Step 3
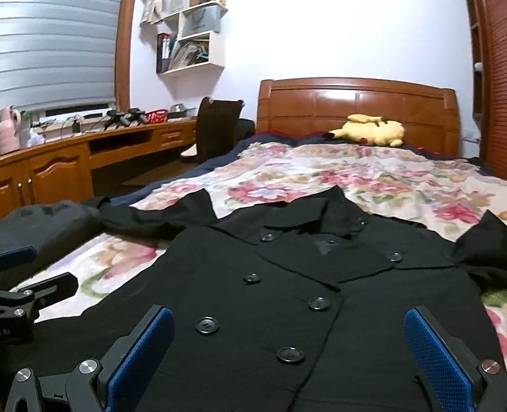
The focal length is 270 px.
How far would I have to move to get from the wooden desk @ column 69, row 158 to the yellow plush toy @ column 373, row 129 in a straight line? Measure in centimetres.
148.5

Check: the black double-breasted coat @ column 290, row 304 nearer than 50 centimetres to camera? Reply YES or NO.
YES

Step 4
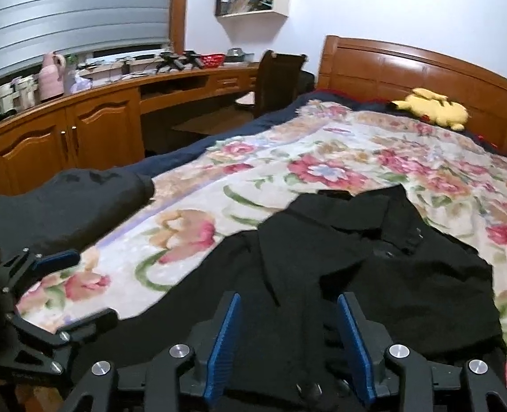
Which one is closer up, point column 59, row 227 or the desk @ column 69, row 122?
point column 59, row 227

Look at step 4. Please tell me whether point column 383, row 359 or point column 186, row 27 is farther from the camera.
point column 186, row 27

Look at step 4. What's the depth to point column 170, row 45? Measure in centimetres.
148.3

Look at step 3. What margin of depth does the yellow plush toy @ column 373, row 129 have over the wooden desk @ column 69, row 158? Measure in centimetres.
45.3

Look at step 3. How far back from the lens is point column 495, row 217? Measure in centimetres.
25.4

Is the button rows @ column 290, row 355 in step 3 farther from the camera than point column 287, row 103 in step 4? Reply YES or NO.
NO

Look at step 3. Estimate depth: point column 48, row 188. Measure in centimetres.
87.7

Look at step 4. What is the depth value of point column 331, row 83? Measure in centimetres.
155.6

